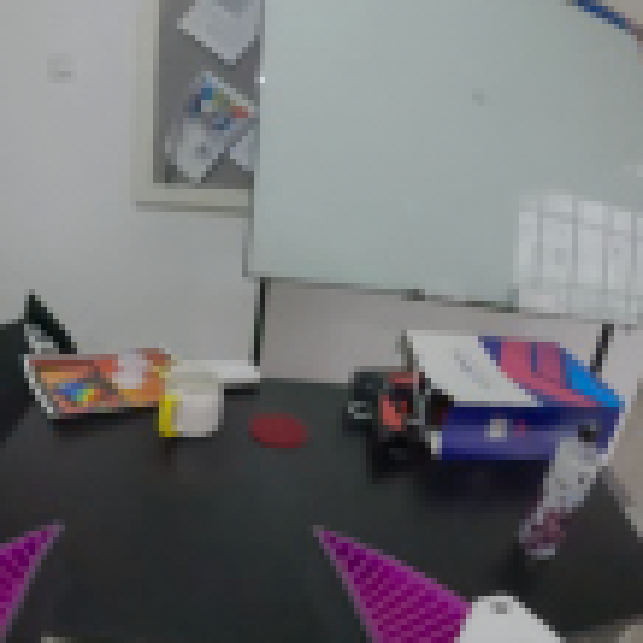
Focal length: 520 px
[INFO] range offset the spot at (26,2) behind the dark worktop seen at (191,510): 645 mm
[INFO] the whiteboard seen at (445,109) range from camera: 1161 mm
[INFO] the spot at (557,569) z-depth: 585 mm
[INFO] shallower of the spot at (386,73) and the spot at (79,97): The spot at (386,73)
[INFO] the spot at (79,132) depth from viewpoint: 1433 mm
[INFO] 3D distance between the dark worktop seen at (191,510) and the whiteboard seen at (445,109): 1048 mm
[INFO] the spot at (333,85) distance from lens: 1121 mm
